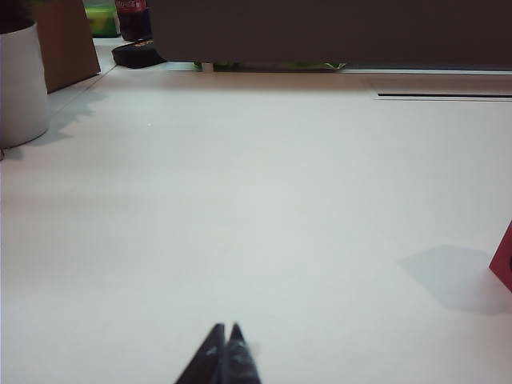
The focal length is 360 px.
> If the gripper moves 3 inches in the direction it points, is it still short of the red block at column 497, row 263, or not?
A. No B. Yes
B
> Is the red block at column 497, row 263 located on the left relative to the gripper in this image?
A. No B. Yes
A
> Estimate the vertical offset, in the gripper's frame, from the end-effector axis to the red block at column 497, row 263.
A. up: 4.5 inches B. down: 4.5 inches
B
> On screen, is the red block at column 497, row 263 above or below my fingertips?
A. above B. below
A
